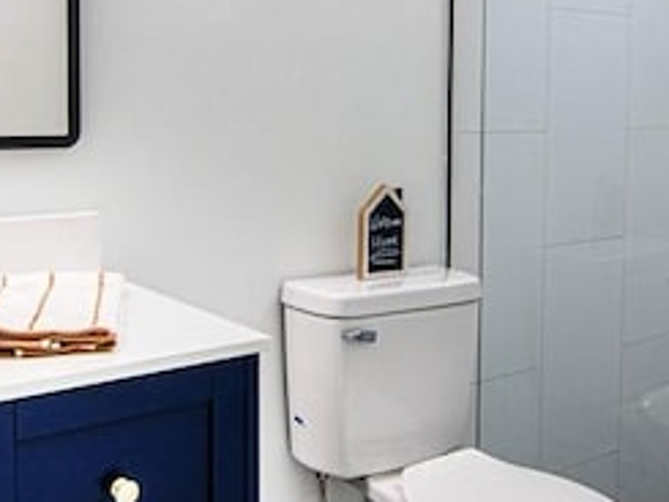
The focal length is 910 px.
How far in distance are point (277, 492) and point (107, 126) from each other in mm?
845

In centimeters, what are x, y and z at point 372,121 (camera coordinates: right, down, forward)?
(8, -29, 199)

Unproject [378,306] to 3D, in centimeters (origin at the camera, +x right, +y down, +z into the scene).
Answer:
(8, 10, 180)

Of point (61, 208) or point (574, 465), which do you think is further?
point (574, 465)

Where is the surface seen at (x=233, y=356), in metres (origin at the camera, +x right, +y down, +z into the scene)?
(-0.13, 0.13, 1.14)

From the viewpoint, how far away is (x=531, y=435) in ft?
7.54

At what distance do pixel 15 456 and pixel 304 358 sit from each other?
0.88 m

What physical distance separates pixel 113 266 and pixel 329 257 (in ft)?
1.66

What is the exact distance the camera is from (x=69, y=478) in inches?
41.2

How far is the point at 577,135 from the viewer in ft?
7.37

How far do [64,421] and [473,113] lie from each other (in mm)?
1394

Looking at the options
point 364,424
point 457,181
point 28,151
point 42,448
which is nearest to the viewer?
point 42,448

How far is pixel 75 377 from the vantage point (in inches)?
40.3

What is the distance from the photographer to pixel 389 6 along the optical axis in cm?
197

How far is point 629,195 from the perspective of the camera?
2316mm

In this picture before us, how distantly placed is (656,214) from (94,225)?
1489mm

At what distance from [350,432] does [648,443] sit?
100cm

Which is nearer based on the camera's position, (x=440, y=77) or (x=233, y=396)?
(x=233, y=396)

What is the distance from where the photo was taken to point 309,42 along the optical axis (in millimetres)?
1846

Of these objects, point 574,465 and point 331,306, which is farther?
point 574,465

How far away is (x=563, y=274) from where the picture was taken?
2287 mm

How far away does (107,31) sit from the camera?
5.16 ft

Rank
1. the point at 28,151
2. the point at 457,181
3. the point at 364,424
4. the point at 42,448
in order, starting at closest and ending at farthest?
the point at 42,448
the point at 28,151
the point at 364,424
the point at 457,181
